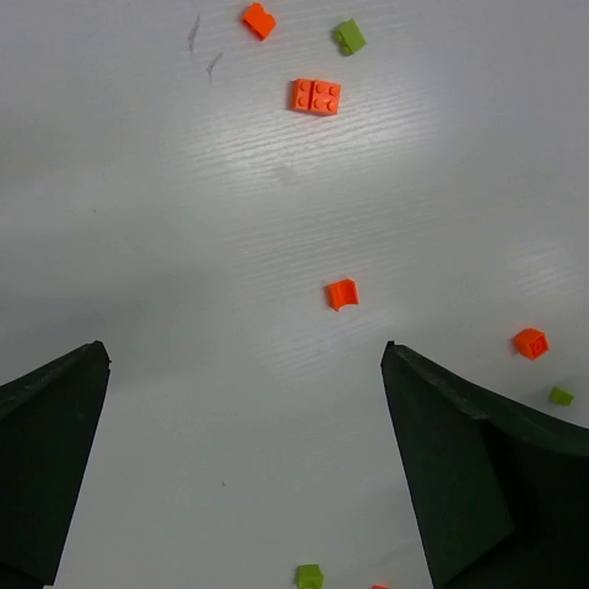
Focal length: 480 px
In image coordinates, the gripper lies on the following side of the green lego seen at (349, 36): left.
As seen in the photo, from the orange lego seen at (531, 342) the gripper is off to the left.
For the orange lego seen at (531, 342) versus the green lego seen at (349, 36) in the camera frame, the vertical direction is down.
